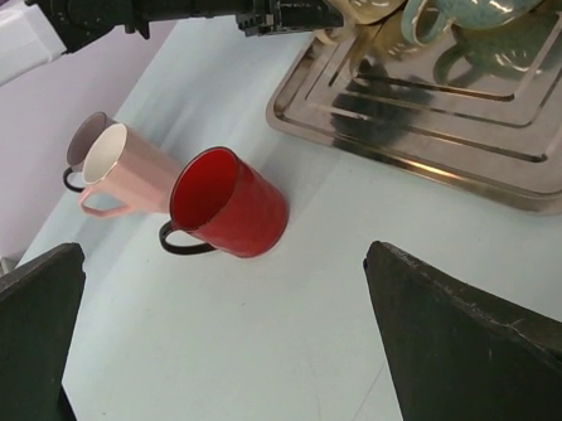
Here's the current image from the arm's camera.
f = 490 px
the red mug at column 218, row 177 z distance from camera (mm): 503
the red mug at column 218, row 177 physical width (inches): 5
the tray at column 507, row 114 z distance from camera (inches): 15
